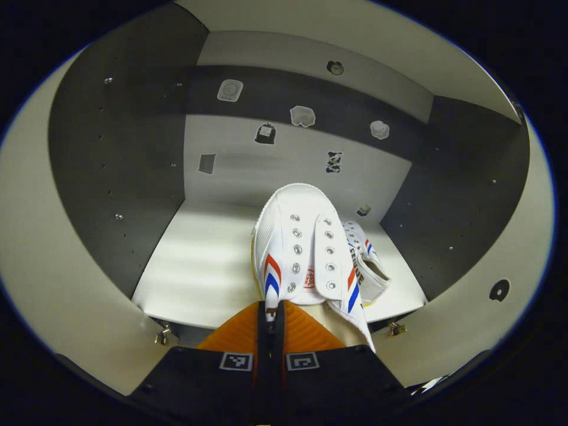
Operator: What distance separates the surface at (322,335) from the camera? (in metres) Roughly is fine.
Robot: 0.08
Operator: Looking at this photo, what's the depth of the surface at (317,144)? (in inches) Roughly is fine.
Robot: 13
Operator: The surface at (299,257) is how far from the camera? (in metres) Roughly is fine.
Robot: 0.15
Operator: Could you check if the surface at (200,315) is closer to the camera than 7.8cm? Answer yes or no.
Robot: No
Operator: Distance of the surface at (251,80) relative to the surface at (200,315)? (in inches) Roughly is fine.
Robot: 16
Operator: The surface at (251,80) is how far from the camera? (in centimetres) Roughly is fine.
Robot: 25
